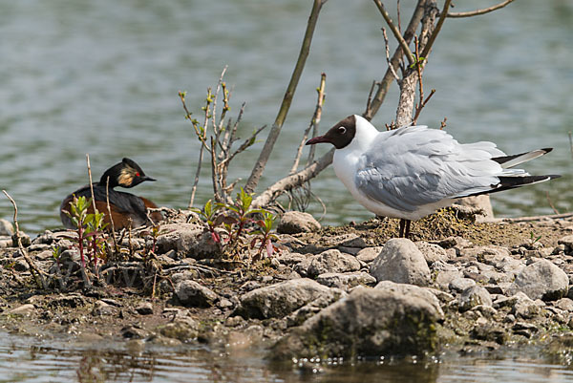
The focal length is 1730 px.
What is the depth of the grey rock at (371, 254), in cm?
1334.4
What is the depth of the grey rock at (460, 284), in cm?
1189.8
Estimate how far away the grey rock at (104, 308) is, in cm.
1149.2
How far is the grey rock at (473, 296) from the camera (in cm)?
1141.4
